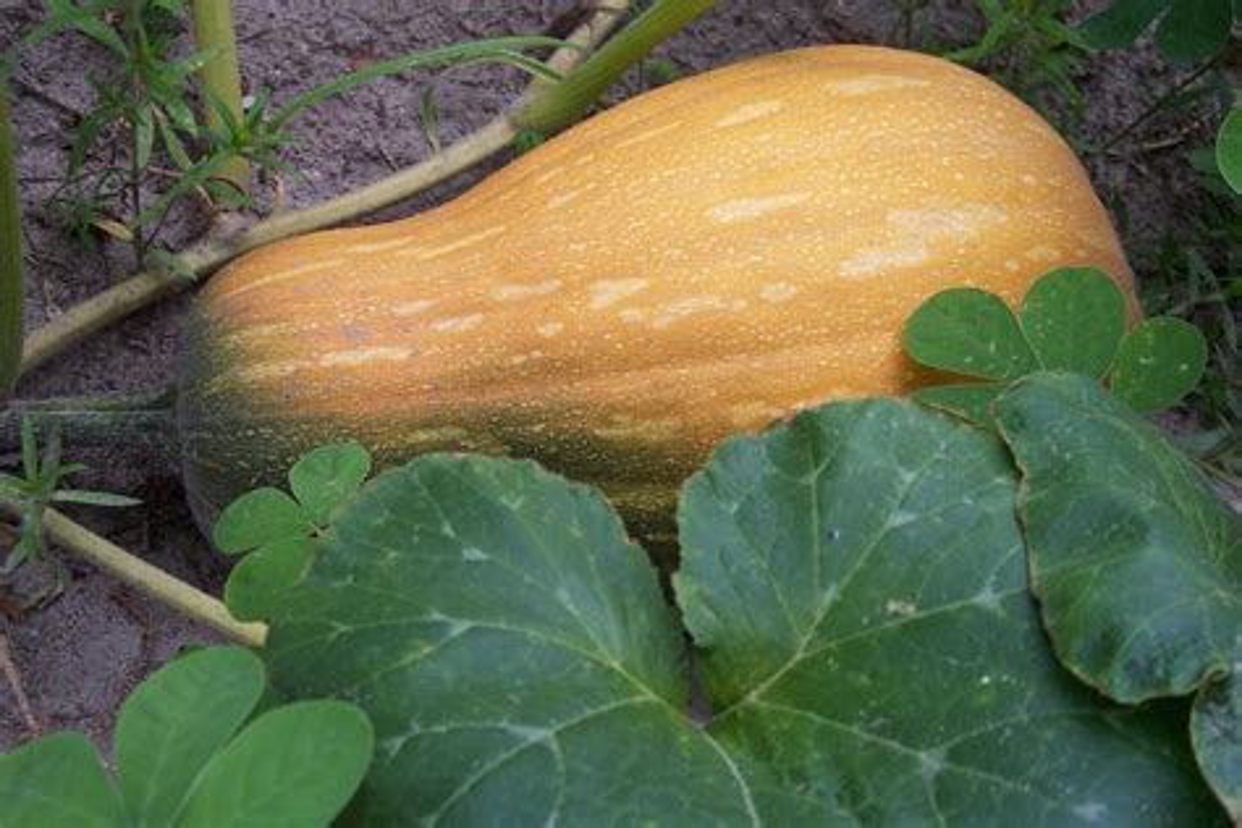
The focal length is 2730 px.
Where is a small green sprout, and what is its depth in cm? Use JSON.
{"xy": [1052, 344], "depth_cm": 85.5}
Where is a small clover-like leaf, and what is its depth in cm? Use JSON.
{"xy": [968, 336], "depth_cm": 85.2}
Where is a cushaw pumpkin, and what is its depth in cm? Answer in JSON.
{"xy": [645, 284], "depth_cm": 89.5}
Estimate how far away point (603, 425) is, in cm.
89.8
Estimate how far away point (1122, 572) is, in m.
0.731
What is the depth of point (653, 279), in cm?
89.4
